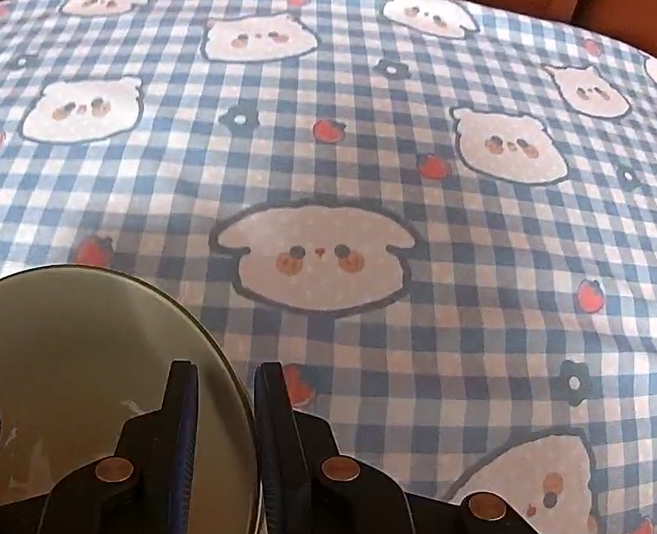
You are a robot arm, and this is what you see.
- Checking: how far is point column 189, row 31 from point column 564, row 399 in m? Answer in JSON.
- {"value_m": 0.413}
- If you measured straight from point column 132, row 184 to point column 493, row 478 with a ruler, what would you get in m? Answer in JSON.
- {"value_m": 0.281}
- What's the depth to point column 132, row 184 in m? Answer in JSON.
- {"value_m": 0.289}
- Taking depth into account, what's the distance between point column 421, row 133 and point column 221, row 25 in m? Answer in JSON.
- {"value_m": 0.210}
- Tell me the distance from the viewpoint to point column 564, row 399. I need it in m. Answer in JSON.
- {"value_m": 0.255}
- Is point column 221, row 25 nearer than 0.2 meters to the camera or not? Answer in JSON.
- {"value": false}
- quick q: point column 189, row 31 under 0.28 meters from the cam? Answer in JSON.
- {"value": false}
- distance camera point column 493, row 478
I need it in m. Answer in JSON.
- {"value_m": 0.228}
